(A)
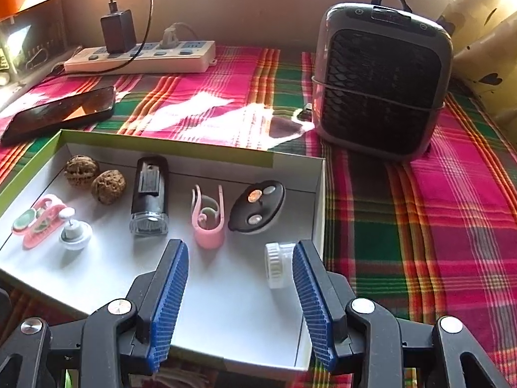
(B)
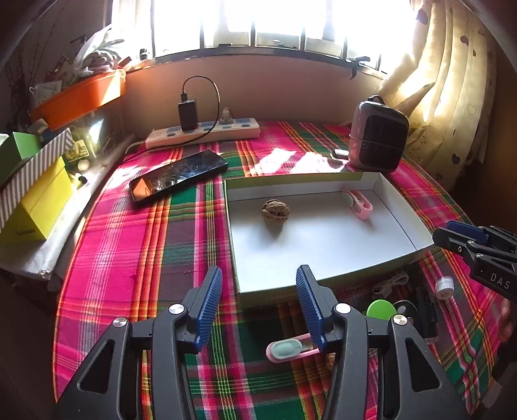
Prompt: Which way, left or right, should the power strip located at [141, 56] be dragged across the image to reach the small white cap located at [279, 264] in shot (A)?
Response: right

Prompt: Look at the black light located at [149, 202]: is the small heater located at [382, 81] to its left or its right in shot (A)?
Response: right

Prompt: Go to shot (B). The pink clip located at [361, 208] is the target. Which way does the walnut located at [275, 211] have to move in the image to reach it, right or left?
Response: right

